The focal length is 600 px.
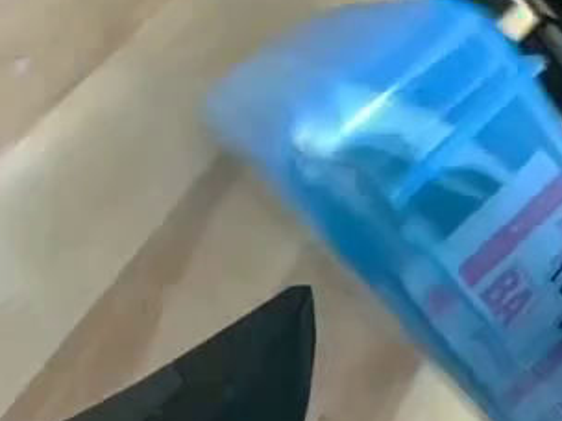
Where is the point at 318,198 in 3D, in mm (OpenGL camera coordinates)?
(6, 2, -91)

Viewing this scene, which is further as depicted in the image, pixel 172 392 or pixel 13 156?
pixel 13 156

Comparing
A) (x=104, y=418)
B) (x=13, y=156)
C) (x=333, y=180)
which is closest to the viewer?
(x=104, y=418)

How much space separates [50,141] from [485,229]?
13.2 cm

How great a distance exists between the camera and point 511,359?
9.5 centimetres

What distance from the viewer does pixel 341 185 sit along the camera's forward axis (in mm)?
90

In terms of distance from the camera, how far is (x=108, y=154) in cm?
18.9

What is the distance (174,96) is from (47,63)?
0.119 ft

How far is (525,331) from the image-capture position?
0.095 m

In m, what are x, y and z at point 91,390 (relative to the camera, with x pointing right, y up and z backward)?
(-0.052, -0.051, -0.182)

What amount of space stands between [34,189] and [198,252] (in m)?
0.050

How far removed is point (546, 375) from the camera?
97 millimetres

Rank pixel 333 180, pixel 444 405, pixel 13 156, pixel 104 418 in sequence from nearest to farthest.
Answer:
1. pixel 104 418
2. pixel 333 180
3. pixel 13 156
4. pixel 444 405

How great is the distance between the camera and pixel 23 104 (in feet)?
0.582

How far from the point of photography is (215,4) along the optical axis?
210 mm

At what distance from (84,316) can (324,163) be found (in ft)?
0.380

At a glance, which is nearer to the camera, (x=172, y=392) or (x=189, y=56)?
(x=172, y=392)

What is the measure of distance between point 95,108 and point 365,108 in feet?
0.387

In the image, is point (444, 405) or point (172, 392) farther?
point (444, 405)

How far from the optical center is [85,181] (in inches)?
7.27

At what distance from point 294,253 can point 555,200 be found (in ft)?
0.446

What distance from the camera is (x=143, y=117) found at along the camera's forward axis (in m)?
0.194

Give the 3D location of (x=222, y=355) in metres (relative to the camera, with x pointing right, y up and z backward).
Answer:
(-0.007, -0.019, -0.080)
